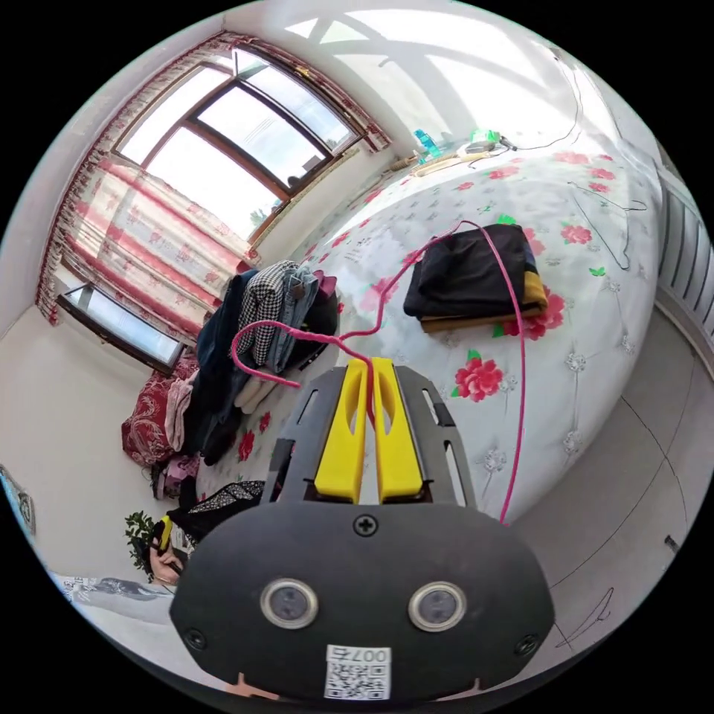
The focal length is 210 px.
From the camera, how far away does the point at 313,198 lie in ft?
4.674

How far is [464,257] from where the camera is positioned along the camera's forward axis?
16.01 inches

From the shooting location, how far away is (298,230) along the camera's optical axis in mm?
1545

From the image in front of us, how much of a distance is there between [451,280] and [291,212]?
1.702m

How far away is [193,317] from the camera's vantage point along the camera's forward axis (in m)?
1.489

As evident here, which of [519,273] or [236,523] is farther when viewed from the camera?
[519,273]

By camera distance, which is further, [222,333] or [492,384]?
[222,333]

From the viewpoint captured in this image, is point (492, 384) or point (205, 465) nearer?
point (492, 384)

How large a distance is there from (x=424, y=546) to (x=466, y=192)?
109.9 centimetres

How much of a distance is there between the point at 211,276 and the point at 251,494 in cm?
171.7

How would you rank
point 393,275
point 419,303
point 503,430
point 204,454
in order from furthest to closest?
point 204,454, point 393,275, point 419,303, point 503,430

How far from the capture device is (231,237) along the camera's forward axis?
52.56 inches

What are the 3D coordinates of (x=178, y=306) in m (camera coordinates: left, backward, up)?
(1.584, -1.381, 0.530)

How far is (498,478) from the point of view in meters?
0.250

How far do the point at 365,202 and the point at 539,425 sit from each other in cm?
176.8

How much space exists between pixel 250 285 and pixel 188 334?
5.004ft

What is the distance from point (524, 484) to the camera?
8.70 inches

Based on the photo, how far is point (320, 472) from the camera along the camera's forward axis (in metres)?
0.064

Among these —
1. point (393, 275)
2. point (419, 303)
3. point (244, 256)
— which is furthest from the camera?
point (244, 256)

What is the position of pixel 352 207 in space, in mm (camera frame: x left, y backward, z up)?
(52, -1451, 1330)

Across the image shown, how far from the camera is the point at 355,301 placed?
2.407 feet

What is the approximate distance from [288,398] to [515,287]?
729mm

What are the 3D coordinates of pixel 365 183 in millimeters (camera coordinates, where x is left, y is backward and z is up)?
(-58, -1436, 1636)
